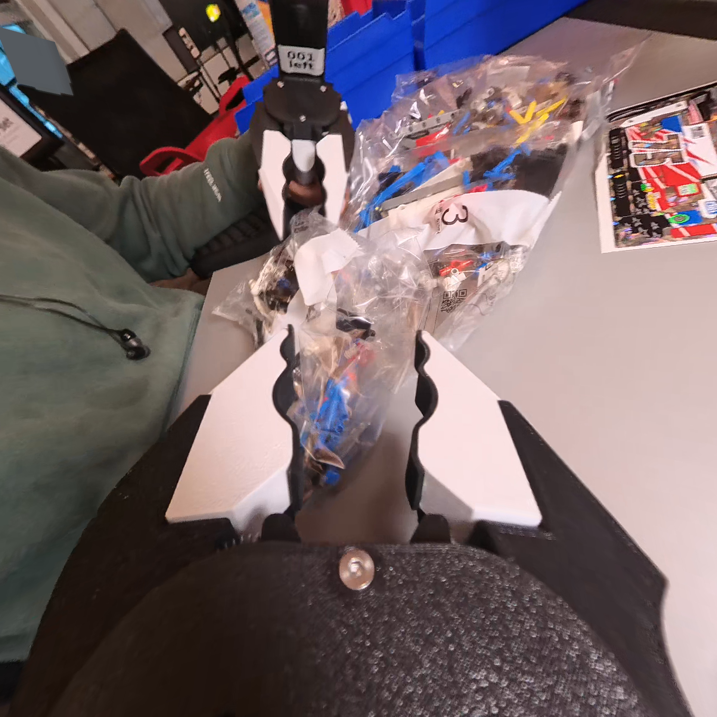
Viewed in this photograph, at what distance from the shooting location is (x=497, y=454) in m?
0.074

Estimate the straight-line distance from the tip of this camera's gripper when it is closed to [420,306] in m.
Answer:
0.057

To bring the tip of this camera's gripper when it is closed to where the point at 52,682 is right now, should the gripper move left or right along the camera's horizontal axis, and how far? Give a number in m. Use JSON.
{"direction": "left", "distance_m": 0.042}

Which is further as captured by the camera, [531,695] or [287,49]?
[287,49]

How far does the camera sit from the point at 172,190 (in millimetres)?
399

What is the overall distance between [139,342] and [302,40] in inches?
11.74

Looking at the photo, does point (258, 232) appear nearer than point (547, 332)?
No

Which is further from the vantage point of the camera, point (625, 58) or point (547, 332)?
point (625, 58)

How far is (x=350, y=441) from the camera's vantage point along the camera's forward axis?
0.169 metres

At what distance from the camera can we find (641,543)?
0.385 feet

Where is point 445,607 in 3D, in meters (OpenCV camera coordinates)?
(0.013, 0.038, 0.045)

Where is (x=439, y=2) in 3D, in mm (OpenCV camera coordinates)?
(100, -442, 373)

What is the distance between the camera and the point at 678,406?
136 mm

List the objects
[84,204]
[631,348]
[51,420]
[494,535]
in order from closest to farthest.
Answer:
[494,535]
[631,348]
[51,420]
[84,204]

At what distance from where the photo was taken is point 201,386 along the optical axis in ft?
0.941

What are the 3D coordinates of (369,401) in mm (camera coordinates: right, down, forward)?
(6, 24, 168)

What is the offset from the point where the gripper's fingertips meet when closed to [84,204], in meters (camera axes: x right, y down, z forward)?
(-0.327, -0.170, 0.206)

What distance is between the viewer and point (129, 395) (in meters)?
0.258

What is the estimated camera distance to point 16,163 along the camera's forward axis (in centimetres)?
31.5

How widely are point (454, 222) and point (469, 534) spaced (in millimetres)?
200

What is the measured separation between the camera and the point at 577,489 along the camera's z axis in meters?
0.066

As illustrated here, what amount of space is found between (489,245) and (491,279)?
0.023 m

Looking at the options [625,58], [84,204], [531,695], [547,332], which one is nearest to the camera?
[531,695]

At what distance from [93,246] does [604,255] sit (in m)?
0.459

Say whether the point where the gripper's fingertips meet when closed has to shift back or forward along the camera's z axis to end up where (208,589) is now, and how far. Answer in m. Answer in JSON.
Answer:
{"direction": "back", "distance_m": 0.106}

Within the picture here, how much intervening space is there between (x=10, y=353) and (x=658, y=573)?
37.9 cm

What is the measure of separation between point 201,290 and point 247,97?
433 mm
